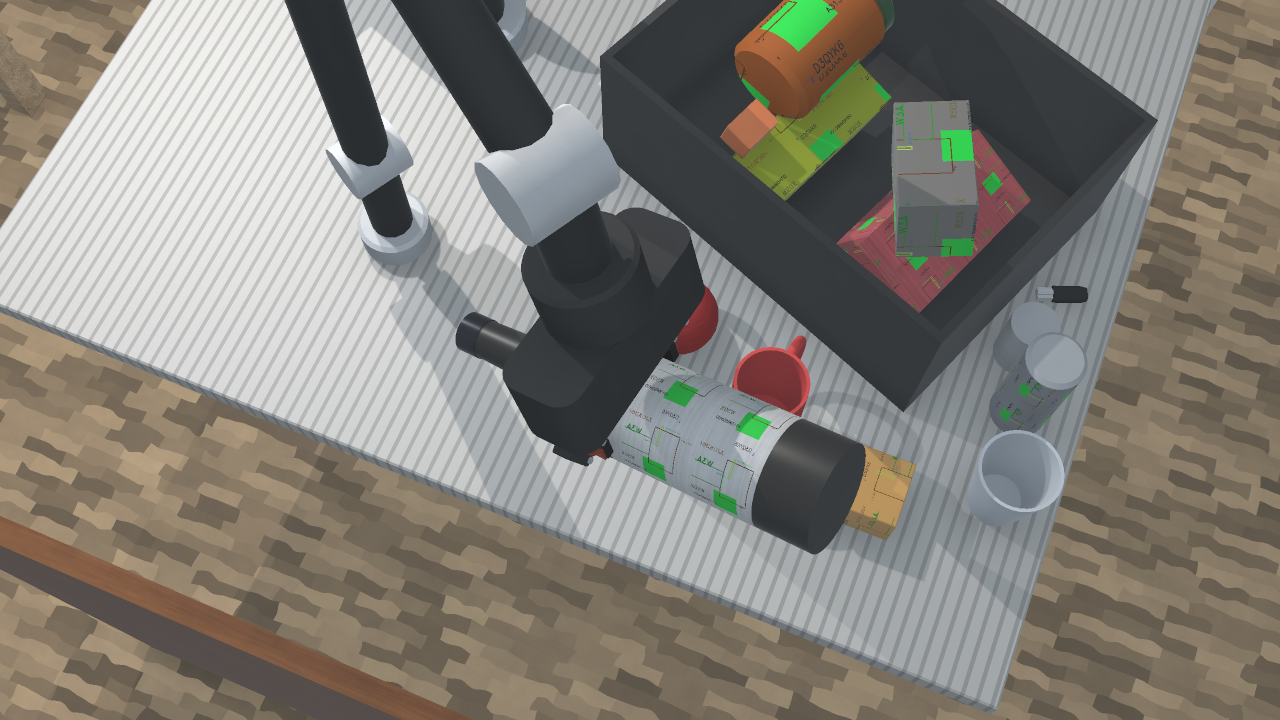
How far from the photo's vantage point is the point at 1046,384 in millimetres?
1127

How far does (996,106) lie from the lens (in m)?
1.32

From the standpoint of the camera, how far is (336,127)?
1.11m

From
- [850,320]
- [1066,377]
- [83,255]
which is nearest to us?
[1066,377]

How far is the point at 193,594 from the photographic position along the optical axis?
2.09 metres

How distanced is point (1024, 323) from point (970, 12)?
0.30 metres

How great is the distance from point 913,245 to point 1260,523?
1280mm

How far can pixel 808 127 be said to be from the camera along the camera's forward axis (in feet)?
4.08

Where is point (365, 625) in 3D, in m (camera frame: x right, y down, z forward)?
(-0.428, 0.414, 2.074)

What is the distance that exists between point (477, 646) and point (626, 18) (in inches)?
41.69

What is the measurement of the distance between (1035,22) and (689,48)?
1.281 ft

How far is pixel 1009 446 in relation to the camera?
1.18m

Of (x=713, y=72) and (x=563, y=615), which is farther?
(x=563, y=615)

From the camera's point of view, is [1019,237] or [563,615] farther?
[563,615]

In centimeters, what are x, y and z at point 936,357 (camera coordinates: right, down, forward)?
(25.5, -0.2, 114.5)

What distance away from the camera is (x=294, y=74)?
1394 mm

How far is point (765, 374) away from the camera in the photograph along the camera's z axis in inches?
47.65

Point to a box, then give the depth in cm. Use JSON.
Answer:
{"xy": [880, 494], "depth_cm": 117.6}
